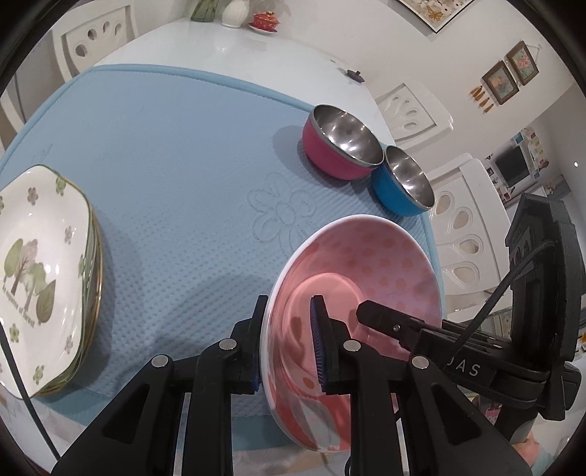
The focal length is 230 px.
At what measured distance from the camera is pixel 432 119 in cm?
51.4

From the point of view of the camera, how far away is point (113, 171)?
17.2 cm

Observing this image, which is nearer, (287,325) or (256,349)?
(256,349)

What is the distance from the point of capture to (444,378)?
0.05 meters

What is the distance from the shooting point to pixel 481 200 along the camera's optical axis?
355 mm

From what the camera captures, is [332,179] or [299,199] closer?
[299,199]

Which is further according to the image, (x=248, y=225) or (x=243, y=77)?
(x=243, y=77)

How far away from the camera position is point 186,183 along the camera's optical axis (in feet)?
0.67

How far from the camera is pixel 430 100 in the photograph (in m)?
0.52

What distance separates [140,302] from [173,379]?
0.12 meters

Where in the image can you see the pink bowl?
(366,271)

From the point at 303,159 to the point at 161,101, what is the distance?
0.736 ft

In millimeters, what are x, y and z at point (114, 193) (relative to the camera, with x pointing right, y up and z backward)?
(-173, 50, -166)

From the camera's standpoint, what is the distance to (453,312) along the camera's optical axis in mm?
368

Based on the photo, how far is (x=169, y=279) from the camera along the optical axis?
0.17m

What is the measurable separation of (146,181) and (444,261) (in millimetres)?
544

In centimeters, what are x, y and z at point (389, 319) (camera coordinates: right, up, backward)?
(6.4, -4.9, -13.1)

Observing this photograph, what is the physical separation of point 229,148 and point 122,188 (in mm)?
133
